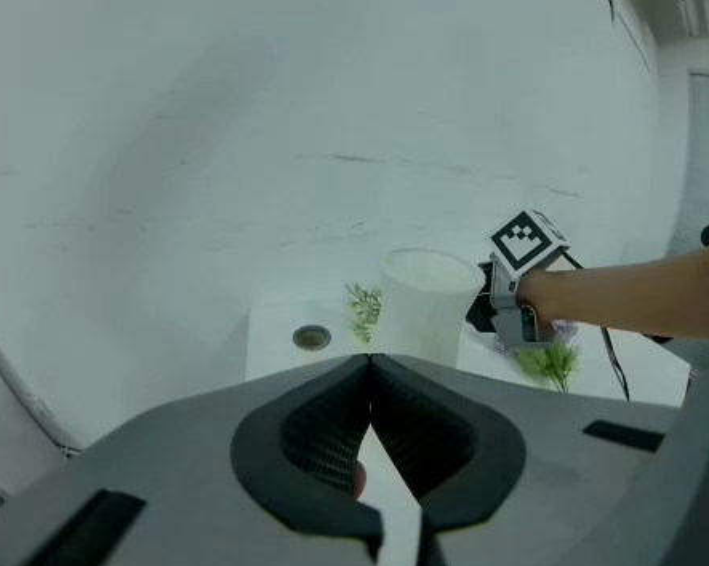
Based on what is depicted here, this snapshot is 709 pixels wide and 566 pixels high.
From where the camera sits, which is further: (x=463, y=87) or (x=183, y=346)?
(x=183, y=346)

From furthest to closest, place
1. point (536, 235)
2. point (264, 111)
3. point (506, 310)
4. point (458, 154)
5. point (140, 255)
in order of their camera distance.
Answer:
point (458, 154) → point (140, 255) → point (264, 111) → point (506, 310) → point (536, 235)

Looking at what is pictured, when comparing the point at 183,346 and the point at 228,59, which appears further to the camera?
the point at 183,346

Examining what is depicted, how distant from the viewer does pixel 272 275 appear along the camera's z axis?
1.612 ft

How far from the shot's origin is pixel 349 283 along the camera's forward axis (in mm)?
552

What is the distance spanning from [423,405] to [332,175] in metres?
0.437

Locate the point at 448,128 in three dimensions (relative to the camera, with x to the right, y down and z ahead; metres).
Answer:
(0.212, -0.340, 0.446)

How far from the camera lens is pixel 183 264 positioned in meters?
0.427

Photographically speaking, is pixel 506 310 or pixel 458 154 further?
pixel 458 154

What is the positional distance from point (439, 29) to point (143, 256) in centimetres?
78.5

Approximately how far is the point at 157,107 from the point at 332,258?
17.43 inches

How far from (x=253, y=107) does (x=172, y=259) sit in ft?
1.075

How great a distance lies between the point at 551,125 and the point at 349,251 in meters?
0.754

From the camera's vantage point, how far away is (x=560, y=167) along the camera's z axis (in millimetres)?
603

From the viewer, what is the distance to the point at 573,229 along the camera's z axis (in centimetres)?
76.8

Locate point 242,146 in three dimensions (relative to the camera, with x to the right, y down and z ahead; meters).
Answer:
(-0.201, -0.234, 0.362)

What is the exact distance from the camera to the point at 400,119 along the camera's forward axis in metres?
0.412

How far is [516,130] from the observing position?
0.495m

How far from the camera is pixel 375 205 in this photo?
0.485 metres

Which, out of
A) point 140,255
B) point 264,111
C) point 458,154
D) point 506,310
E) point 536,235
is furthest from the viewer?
point 458,154

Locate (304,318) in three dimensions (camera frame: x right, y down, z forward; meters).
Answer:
(-0.104, 0.077, 0.511)

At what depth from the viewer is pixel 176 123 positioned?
0.308m

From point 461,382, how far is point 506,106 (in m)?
0.709
